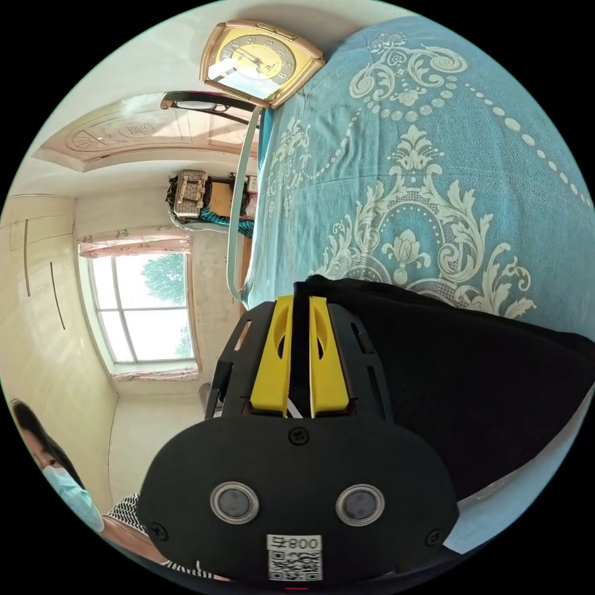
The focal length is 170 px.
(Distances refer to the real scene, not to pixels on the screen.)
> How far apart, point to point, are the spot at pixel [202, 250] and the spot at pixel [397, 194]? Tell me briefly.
Straight line: 296.6 cm.
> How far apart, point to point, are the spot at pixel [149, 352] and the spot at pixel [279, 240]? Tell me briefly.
Straight line: 423.2 cm.
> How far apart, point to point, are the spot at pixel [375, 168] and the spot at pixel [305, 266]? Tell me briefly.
Straight line: 22.8 cm.
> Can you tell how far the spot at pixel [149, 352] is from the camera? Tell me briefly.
About 290.4 cm from the camera.
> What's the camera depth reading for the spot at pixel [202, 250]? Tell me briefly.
That's 252.5 cm.
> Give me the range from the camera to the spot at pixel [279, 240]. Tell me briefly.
Maybe 47.3 cm.
